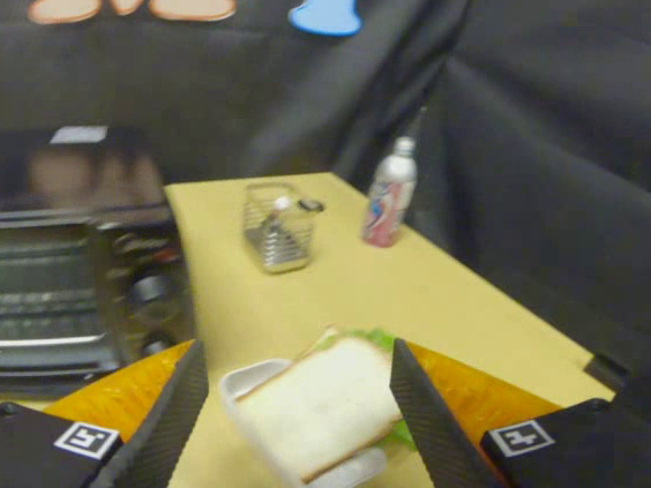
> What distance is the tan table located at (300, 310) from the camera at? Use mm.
435 mm
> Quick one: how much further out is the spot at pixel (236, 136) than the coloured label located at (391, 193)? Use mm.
147 mm
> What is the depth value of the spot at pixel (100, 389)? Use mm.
97 mm
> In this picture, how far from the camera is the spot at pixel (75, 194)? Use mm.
212 mm
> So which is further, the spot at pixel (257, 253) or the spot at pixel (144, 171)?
the spot at pixel (257, 253)
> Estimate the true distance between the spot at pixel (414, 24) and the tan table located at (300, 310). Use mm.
784 mm
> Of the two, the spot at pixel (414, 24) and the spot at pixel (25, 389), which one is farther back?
the spot at pixel (414, 24)
